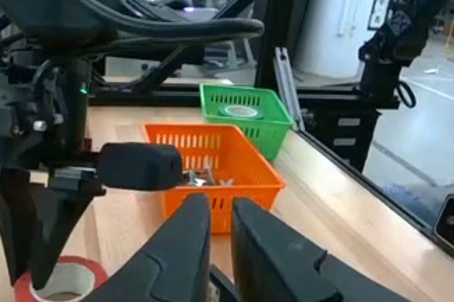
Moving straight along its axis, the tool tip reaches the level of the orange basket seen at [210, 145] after 0.40 metres.
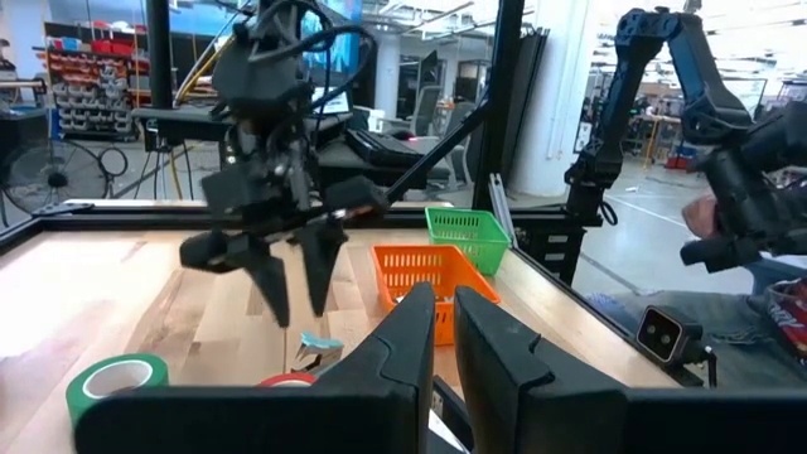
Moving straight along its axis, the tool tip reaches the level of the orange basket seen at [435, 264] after 0.39 metres.
